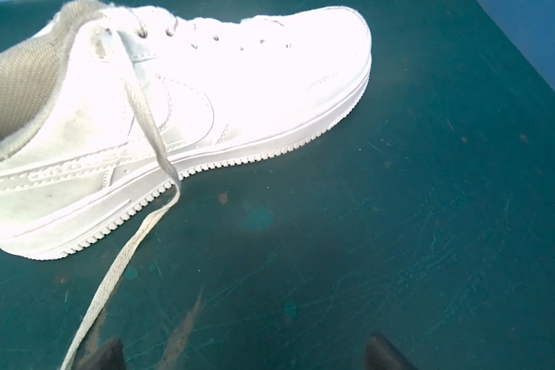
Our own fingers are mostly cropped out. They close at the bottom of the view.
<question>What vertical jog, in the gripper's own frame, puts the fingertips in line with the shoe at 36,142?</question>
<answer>up by 5.0 centimeters</answer>
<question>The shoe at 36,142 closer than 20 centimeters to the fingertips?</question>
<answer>yes</answer>
